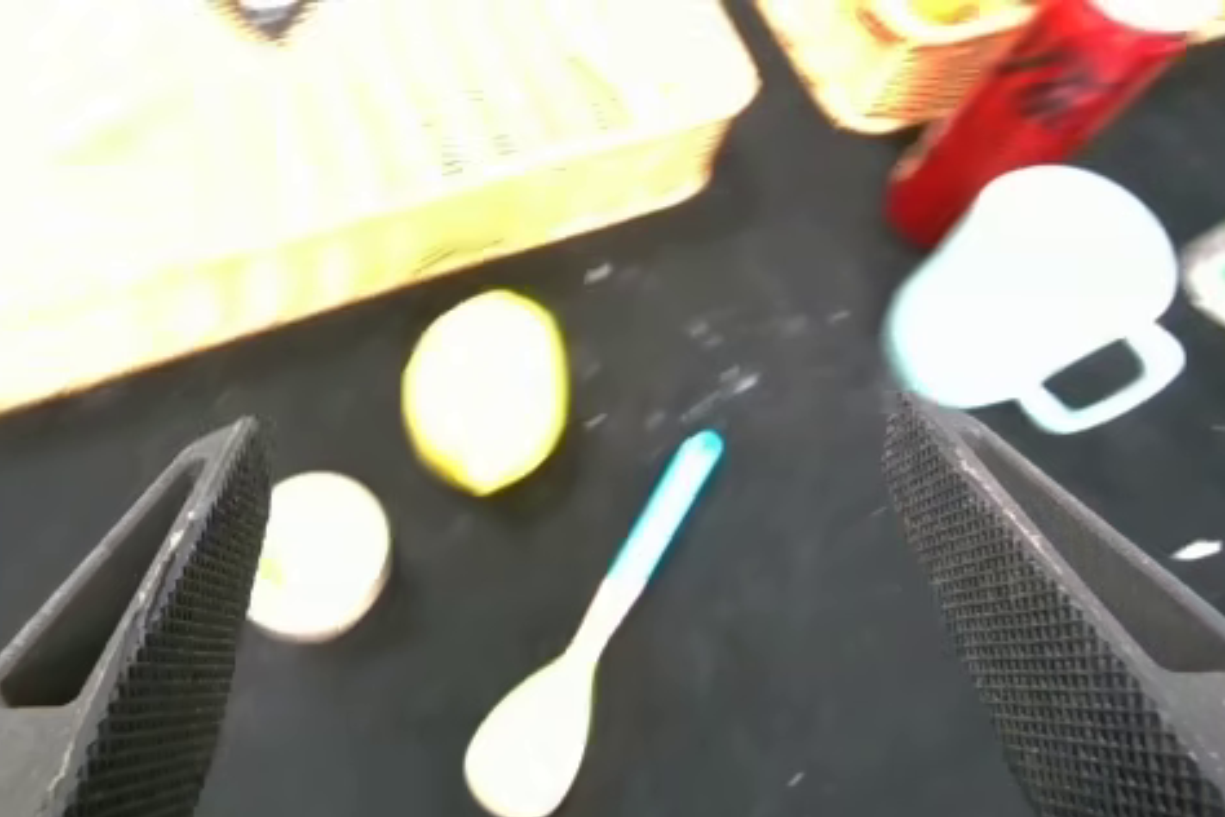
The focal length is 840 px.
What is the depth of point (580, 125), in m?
0.44
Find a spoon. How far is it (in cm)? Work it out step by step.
Position in the image: (590, 647)
Endpoints: (494, 815), (679, 445)
Span in pixels = √((679 − 494)² + (815 − 445)²) = 414 px
Actual span ≈ 18.0 cm
Distance from the camera = focal length × actual span ÷ span in pixels = 840 × 18.0 ÷ 414 = 36.5 cm
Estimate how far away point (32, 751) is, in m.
0.07
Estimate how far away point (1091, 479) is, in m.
0.41
